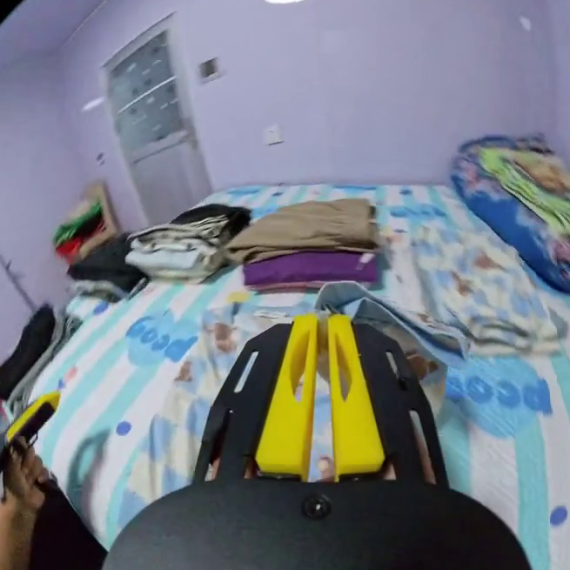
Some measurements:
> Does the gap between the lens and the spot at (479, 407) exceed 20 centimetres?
yes
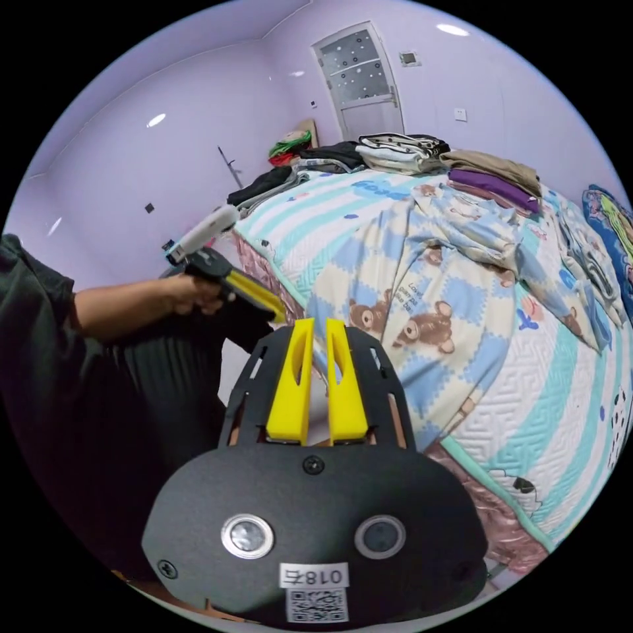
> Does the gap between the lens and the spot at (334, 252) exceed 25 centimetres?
yes
